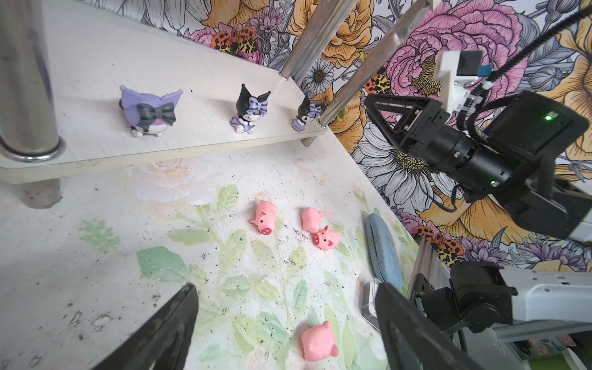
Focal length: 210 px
(1) What is the projected distance from the fingertips to the pig along the approach direction in cm? Tell me briefly.
Solution: The pig is 7.0 centimetres ahead.
(2) lateral delta fingertips to the pig
In cm, please. Tell me briefly.
Solution: Looks like 3.5 centimetres to the right.
(3) In the wrist cam, what up/down offset separates the end effector's pointing axis from the pig in cm? Tell me briefly.
Solution: Shift 17.1 centimetres down to line up.
